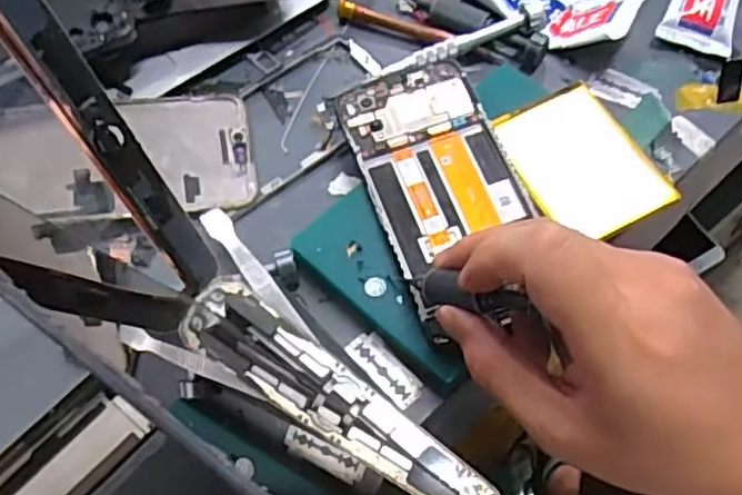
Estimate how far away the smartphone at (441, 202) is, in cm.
35.2
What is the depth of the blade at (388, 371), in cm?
33.8
